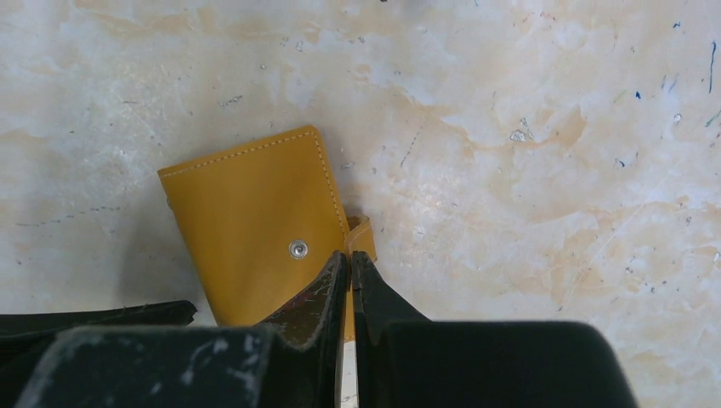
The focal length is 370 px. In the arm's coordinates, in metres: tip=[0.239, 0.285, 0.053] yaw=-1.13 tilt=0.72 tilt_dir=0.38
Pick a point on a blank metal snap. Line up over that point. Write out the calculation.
Blank metal snap: at (298, 246)
Where the gripper would land: (349, 243)
Gap right in the image ~ -0.024 m
Gap up in the image ~ -0.002 m
Image right, in the arm's axes = (cos(yaw), sin(yaw)) = (cos(-1.13), sin(-1.13)) = (0.427, -0.904)
Image up, in the arm's axes = (-sin(yaw), cos(yaw)) = (0.904, 0.427)
Move = gap right * image right + gap up * image up = -0.024 * (0.427, -0.904) + (-0.002) * (0.904, 0.427) = (-0.012, 0.021) m
New position = tip + move = (0.239, 0.285) + (-0.012, 0.021) = (0.227, 0.306) m
Distance to move = sqrt((-0.012)**2 + 0.021**2) = 0.024 m
Lined up before the move (within 0.02 m)? 0.024 >= 0.02, so no
